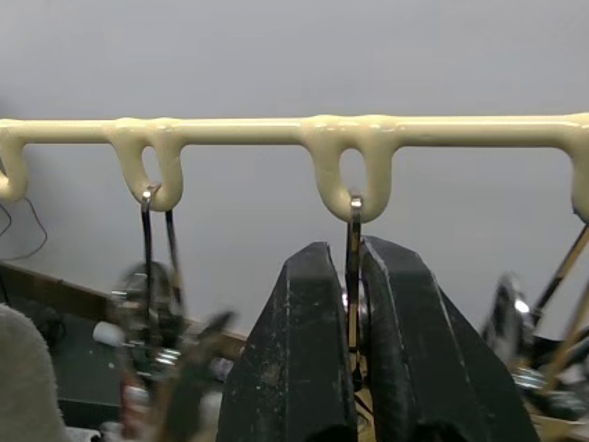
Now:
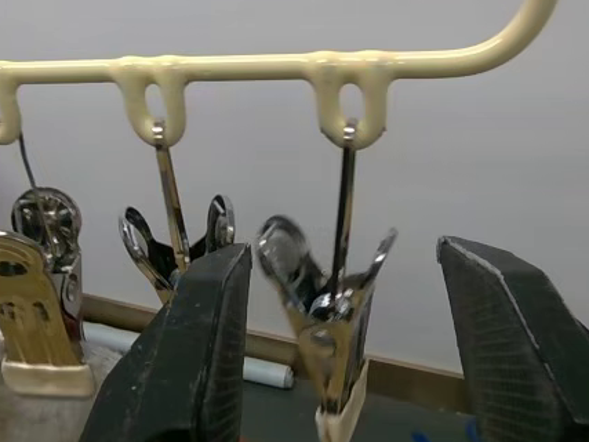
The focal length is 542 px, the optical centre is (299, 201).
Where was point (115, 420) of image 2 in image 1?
on the gripper
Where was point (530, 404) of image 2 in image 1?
on the gripper
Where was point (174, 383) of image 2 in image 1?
on the gripper
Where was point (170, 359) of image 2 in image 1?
on the gripper
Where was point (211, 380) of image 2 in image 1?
on the gripper
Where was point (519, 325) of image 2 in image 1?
on the gripper
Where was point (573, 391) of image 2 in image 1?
on the gripper
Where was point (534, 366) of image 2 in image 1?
on the gripper
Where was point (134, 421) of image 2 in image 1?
on the gripper
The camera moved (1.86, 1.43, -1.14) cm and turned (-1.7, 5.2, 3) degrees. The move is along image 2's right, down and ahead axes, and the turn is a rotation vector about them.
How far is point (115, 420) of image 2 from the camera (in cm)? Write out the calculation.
Match in image 1: it moves with the camera, so can't triangulate
Estimated depth ≈ 6.2 cm
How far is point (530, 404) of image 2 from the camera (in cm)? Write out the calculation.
Match in image 1: it moves with the camera, so can't triangulate
Estimated depth ≈ 6.8 cm
